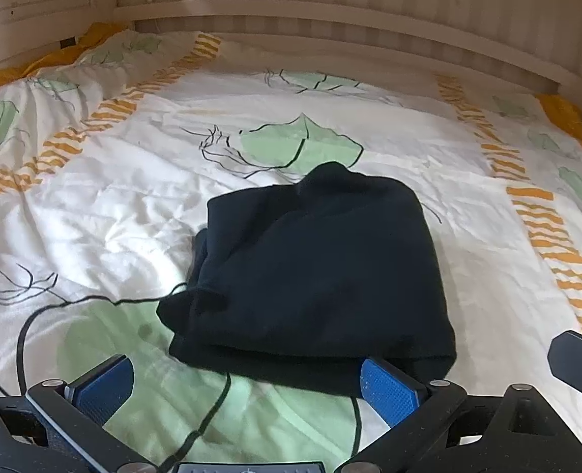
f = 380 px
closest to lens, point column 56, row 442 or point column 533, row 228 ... Point column 56, row 442
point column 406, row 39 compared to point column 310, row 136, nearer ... Point column 310, row 136
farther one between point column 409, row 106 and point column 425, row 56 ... Point column 425, row 56
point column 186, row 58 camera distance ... 1.168 m
